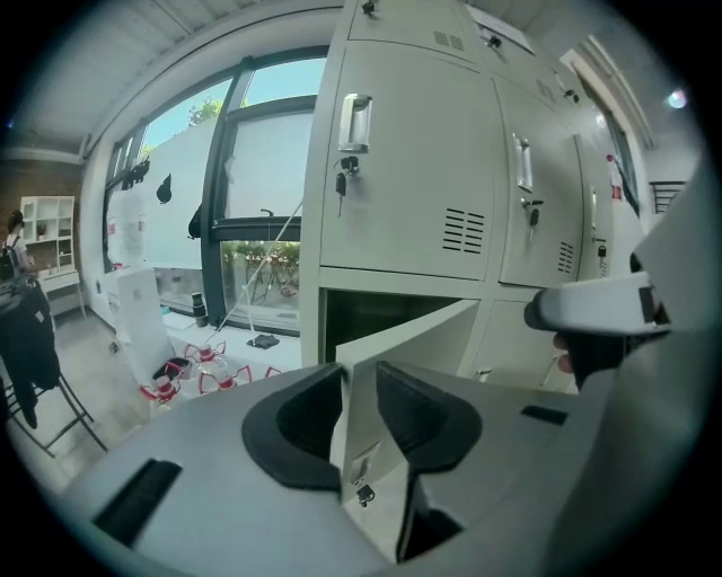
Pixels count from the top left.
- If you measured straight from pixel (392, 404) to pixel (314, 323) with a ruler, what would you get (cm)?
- Close to 19.4 centimeters.
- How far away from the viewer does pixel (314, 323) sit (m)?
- Pixel (314, 323) sits about 0.257 meters away.
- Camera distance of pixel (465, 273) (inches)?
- It's roughly 9.3 inches from the lens.
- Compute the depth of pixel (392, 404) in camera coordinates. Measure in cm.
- 8.5 centimeters from the camera.
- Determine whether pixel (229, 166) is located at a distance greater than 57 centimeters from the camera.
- yep
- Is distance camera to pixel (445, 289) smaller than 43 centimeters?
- yep
